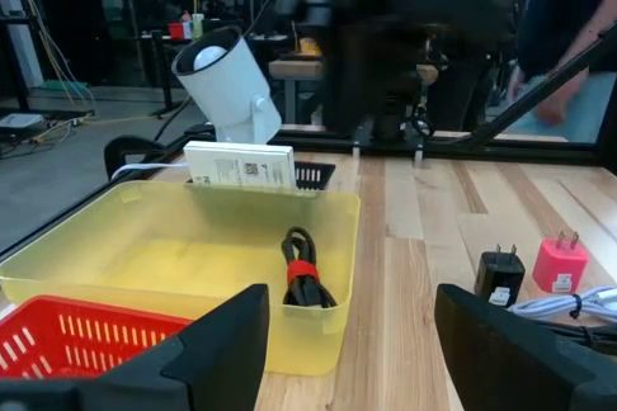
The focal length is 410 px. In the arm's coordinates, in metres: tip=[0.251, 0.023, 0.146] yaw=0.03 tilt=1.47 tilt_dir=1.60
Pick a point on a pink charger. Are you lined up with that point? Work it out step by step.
Pink charger: at (561, 260)
Where the gripper would land, going straight down: below the image
Error right in the image ≈ 0.212 m
Error up in the image ≈ 0.233 m
Image right, in the arm's axes = (cos(yaw), sin(yaw)) = (cos(0.03), sin(0.03)) = (1.000, 0.030)
Image up, in the arm's axes = (-sin(yaw), cos(yaw)) = (-0.030, 1.000)
Move = error right × image right + error up × image up = 0.212 × (1.000, 0.030) + 0.233 × (-0.030, 1.000) = (0.205, 0.239) m
Goal = tip + move = (0.251, 0.023) + (0.205, 0.239) = (0.456, 0.262) m
Distance to move = √(0.205² + 0.239²) = 0.315 m
Lined up (within 0.02 m)? 0.315 ≥ 0.02, so no
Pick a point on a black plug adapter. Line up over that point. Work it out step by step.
Black plug adapter: at (499, 278)
Where the gripper would land, going straight down: below the image
Error right in the image ≈ 0.146 m
Error up in the image ≈ 0.208 m
Image right, in the arm's axes = (cos(yaw), sin(yaw)) = (cos(0.03), sin(0.03)) = (1.000, 0.030)
Image up, in the arm's axes = (-sin(yaw), cos(yaw)) = (-0.030, 1.000)
Move = error right × image right + error up × image up = 0.146 × (1.000, 0.030) + 0.208 × (-0.030, 1.000) = (0.140, 0.212) m
Goal = tip + move = (0.251, 0.023) + (0.140, 0.212) = (0.391, 0.235) m
Distance to move = √(0.140² + 0.212²) = 0.254 m
Lined up before moving (within 0.02 m)? 0.254 ≥ 0.02, so no
